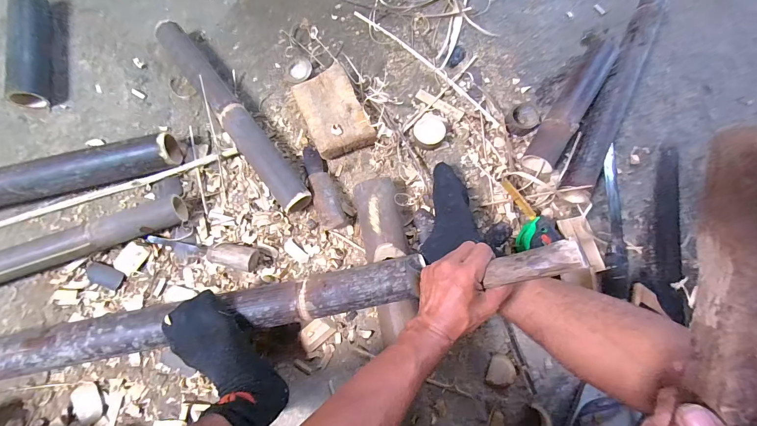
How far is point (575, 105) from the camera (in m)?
0.624
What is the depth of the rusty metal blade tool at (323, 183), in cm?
62.2
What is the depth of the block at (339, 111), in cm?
64.0
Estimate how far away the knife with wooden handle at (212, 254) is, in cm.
57.6
